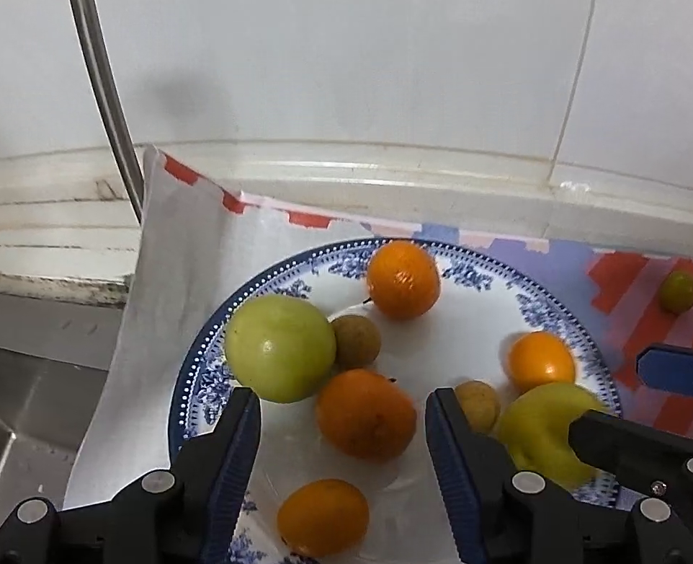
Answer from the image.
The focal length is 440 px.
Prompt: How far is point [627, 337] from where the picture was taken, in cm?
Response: 23.5 cm

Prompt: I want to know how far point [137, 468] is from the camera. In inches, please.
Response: 6.9 in

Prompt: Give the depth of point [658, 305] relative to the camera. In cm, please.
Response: 25.2 cm

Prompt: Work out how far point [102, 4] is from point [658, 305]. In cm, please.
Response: 40.8 cm

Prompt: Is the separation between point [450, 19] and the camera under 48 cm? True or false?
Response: true

